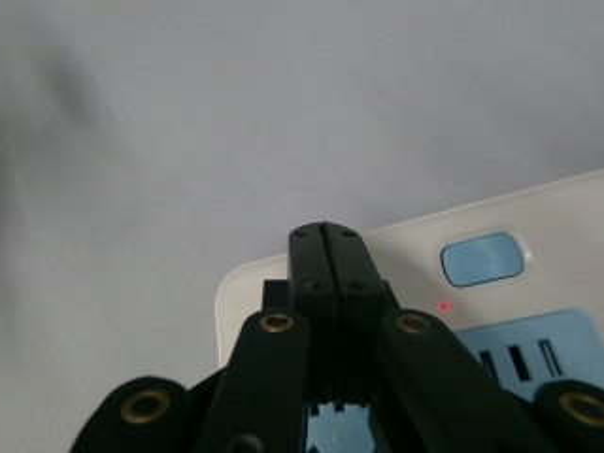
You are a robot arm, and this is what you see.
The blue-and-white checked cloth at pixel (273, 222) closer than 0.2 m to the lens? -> There isn't a blue-and-white checked cloth in this view.
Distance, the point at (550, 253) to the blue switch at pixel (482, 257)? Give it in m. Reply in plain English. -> They're about 0.015 m apart.
